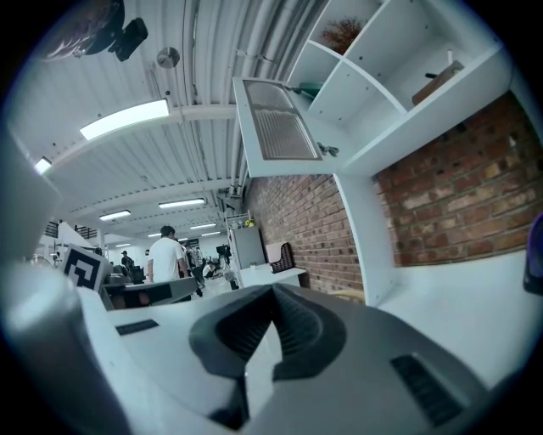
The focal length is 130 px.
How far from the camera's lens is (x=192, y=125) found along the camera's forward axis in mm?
1435

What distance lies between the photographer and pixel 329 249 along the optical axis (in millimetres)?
897

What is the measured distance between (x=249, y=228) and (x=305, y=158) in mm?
2250

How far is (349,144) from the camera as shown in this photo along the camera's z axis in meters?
0.487

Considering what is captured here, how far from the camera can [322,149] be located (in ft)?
1.366

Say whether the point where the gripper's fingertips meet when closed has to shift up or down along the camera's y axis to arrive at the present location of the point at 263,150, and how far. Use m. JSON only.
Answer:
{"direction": "up", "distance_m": 0.253}

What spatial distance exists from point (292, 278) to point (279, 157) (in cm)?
109.6

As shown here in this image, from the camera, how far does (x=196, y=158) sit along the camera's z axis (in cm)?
212.2

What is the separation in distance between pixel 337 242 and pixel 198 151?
2.532 meters

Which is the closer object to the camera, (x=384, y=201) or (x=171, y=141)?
(x=384, y=201)

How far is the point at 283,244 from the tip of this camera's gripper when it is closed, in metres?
1.384

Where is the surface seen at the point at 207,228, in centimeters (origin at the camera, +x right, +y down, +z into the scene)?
(-276.4, 41.1, 521.4)

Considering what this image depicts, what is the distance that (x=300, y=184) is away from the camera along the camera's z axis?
111.4 cm

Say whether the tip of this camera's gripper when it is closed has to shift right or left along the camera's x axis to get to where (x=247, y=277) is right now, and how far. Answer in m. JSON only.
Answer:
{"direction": "left", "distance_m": 0.286}

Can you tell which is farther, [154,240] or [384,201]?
[154,240]

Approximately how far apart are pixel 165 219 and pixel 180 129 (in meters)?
4.371

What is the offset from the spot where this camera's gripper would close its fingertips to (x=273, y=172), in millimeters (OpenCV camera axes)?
(14, -181, 233)

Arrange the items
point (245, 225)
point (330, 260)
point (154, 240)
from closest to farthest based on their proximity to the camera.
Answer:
point (330, 260)
point (245, 225)
point (154, 240)

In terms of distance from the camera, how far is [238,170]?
2467 mm

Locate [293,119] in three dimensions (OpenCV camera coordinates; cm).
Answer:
(9.0, -39.5, 42.7)

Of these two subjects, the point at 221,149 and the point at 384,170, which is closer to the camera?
the point at 384,170

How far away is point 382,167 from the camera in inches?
16.06

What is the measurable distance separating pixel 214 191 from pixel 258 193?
186.1cm

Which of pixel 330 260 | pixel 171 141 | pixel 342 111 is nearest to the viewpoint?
pixel 342 111

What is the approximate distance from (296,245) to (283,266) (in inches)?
11.22

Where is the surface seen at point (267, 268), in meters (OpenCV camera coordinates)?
(-0.049, 0.692, 1.728)

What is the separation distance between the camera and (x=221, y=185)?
3110 millimetres
